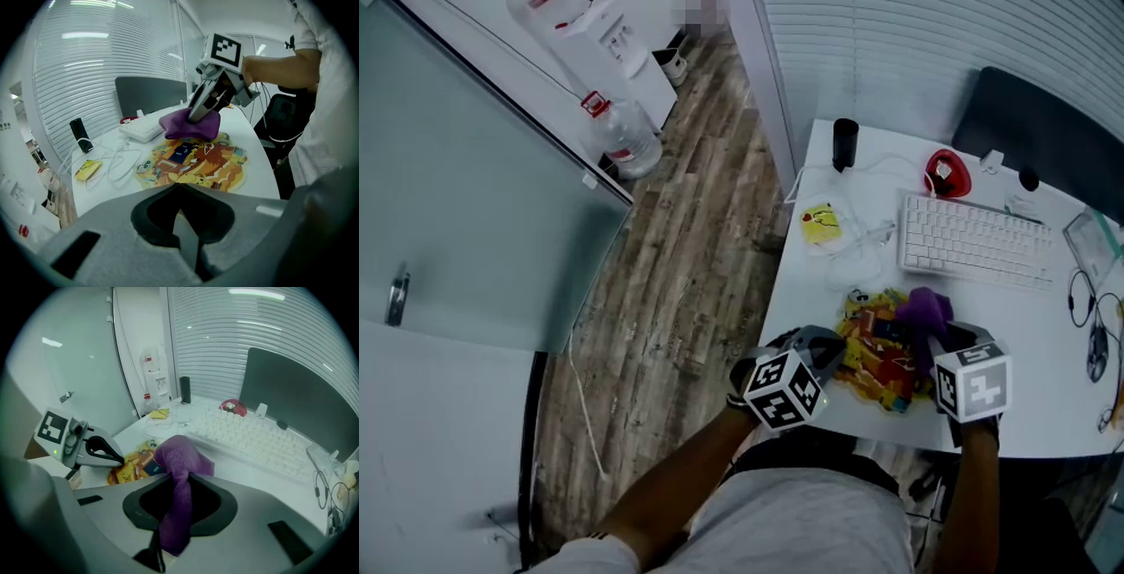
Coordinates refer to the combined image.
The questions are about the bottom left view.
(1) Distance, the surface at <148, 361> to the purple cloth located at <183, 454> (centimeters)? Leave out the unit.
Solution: 172
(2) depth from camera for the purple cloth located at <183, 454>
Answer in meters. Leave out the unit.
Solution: 0.12
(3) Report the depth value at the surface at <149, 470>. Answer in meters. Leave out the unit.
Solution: 0.17
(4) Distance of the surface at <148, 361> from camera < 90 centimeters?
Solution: No.
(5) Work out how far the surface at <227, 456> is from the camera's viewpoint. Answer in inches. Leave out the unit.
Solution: 7
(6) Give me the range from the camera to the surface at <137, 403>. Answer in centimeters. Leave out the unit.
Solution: 142
